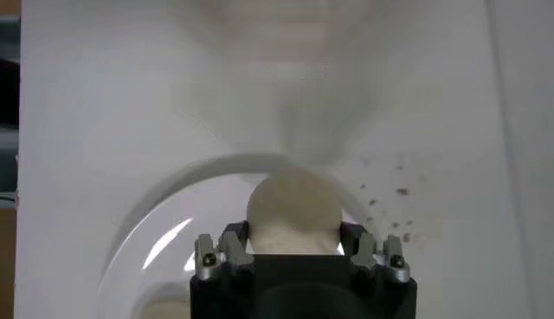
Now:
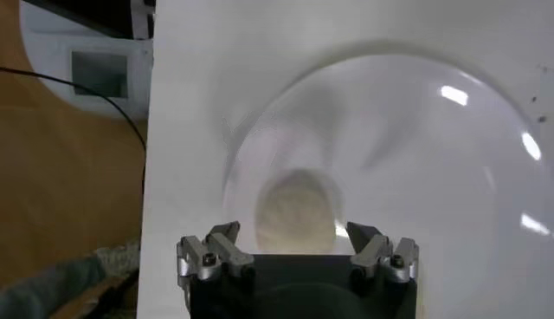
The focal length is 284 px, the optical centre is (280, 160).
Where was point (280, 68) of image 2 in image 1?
[139, 196]
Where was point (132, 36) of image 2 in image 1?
hidden
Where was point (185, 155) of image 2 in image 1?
[56, 288]
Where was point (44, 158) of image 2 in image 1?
out of view
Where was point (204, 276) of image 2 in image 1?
on the gripper
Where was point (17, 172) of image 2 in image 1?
out of view
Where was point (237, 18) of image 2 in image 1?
[97, 159]
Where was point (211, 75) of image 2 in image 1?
[77, 211]
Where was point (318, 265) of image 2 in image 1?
on the gripper
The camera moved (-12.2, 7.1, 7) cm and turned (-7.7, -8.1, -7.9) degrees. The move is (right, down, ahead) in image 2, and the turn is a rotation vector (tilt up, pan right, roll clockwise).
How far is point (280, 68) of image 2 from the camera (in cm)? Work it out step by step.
Match in image 1: (139, 196)
Lens distortion: small
With the camera's turn undone = (139, 196) rotated by (7.7, 8.1, 7.9) degrees = (186, 141)
Shift in x = 186 - 280 = -94 px
Pixels from centre = 186 - 280 = -94 px
Depth = (focal length * move right - pixels from centre * move ahead) / shift = (284 * (-12.2) - (-94) * 7) / (-94) = (-3464.8 - (-658)) / (-94) = -2806.8 / (-94) = 29.9 cm
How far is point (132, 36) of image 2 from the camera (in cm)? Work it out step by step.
Match in image 1: hidden, so can't triangulate
Depth by eye: about 79.7 cm
